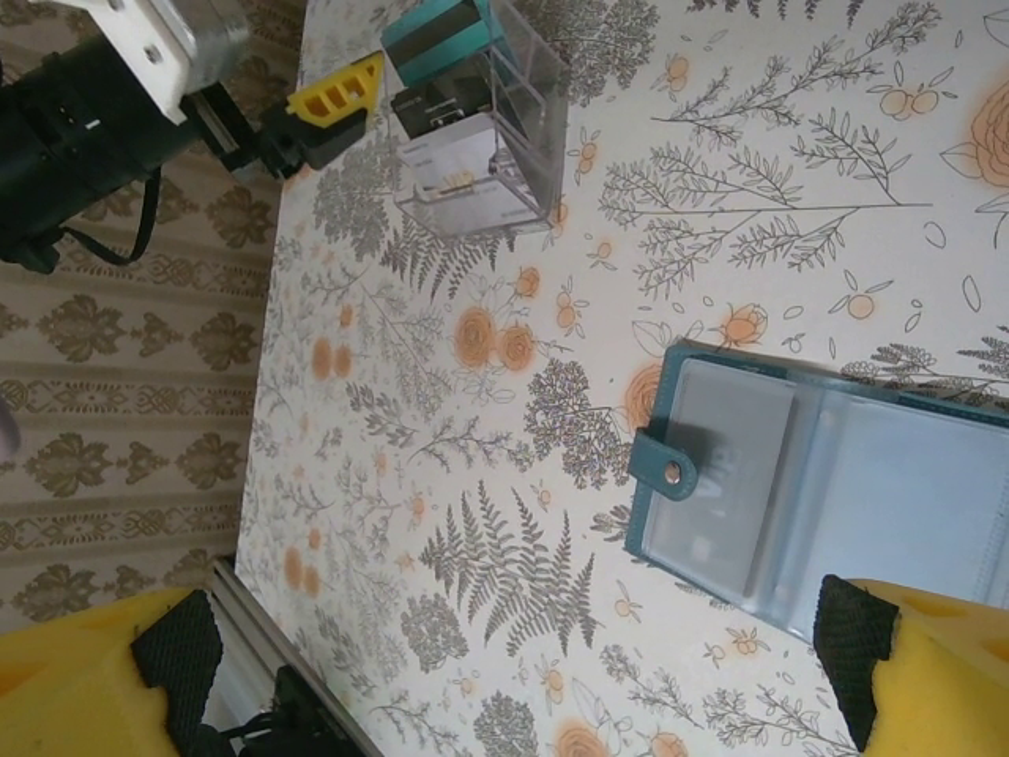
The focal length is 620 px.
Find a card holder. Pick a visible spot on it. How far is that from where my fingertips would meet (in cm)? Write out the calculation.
Where the fingertips would meet: at (516, 612), depth ≈ 9.3 cm
Card holder: at (817, 477), depth ≈ 23.6 cm
Forward = object depth - fingertip depth = 23.6 - 9.3 = 14.3 cm
Right of the fingertips ≈ 11.8 cm
Down from the fingertips ≈ 0.3 cm
Distance = √(forward² + right² + down²) = √(14.3² + 11.8² + 0.3²) = 18.5 cm
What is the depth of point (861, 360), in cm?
23.4
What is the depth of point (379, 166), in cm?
50.3
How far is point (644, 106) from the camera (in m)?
0.314
